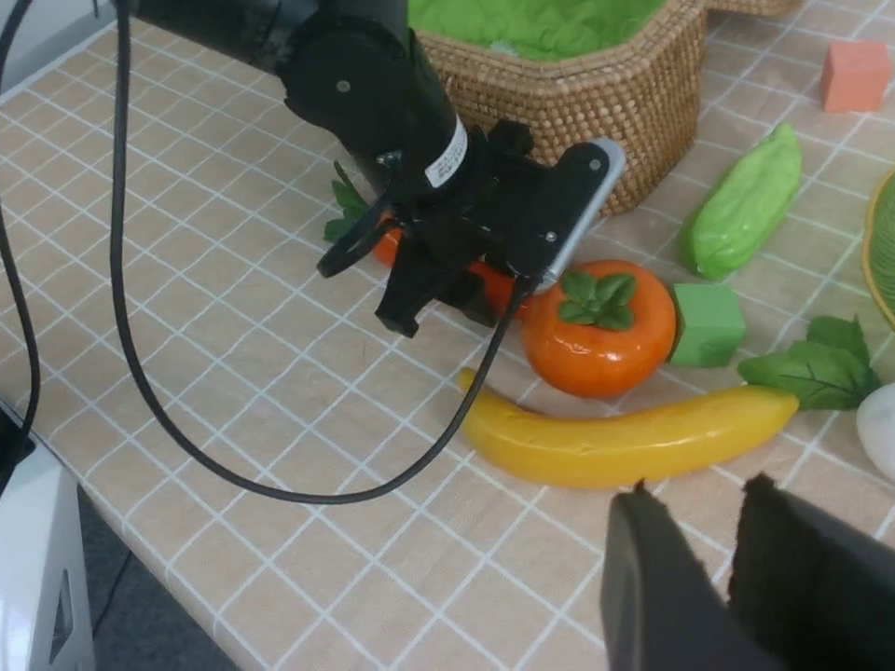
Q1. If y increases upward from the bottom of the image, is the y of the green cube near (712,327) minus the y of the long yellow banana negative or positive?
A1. Positive.

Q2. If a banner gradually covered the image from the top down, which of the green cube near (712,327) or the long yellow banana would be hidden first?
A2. The green cube.

